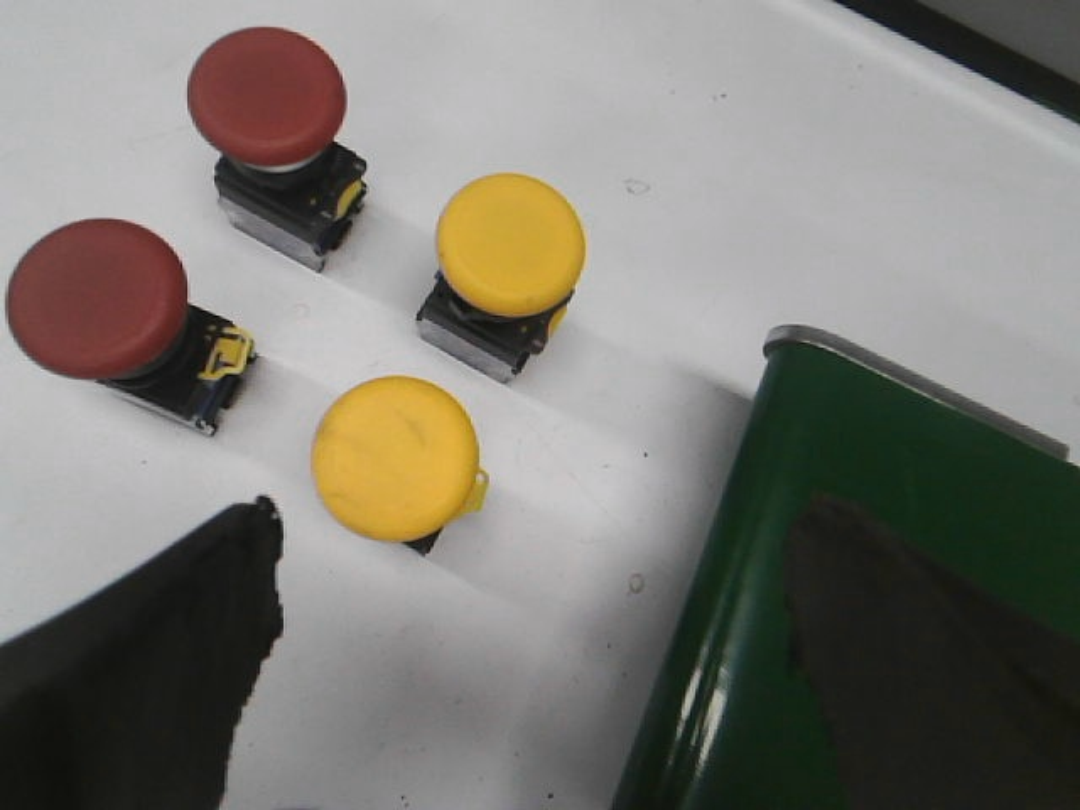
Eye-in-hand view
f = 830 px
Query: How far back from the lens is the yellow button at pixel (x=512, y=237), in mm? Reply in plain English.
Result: In this image, the depth of the yellow button at pixel (x=512, y=237) is roughly 209 mm.
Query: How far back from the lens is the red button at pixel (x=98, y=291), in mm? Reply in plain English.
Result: In this image, the depth of the red button at pixel (x=98, y=291) is roughly 189 mm.
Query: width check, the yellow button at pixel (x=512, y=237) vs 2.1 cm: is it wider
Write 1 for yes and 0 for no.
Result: 1
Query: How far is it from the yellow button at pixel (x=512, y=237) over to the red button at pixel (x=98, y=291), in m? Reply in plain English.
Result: The distance from the yellow button at pixel (x=512, y=237) to the red button at pixel (x=98, y=291) is 0.096 m.
